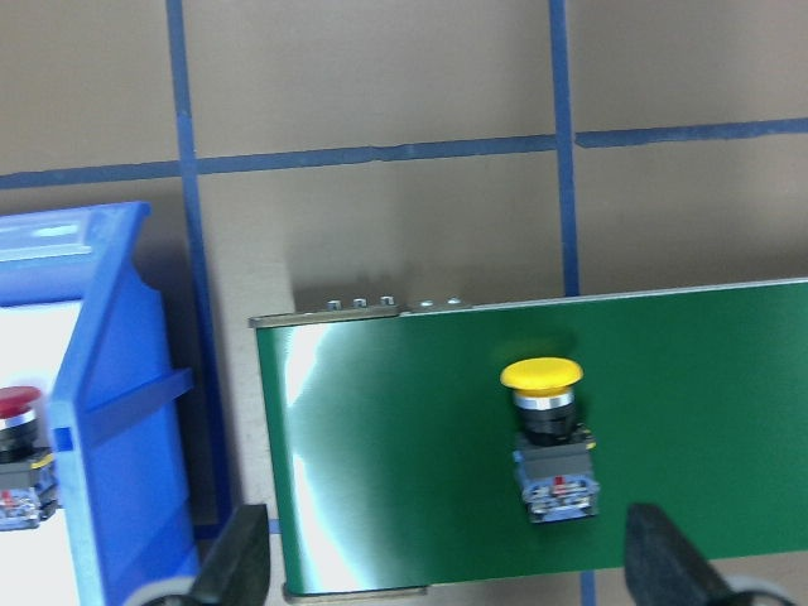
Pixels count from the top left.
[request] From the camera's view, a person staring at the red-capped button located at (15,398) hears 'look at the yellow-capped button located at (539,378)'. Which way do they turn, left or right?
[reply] right
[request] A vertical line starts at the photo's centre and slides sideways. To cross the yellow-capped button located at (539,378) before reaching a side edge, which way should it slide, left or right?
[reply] right
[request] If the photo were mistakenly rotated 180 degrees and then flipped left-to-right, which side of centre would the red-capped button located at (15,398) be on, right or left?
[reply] left
